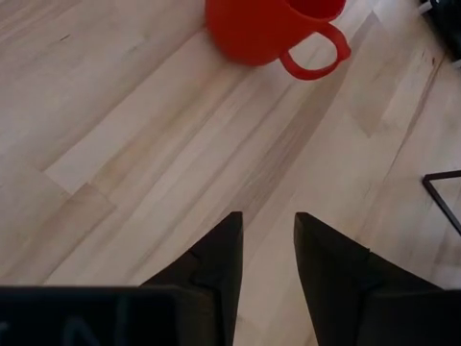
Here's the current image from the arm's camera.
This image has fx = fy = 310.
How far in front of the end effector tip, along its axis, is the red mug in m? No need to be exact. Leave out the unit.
0.16
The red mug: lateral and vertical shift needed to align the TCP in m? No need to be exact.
left by 0.00 and up by 0.08
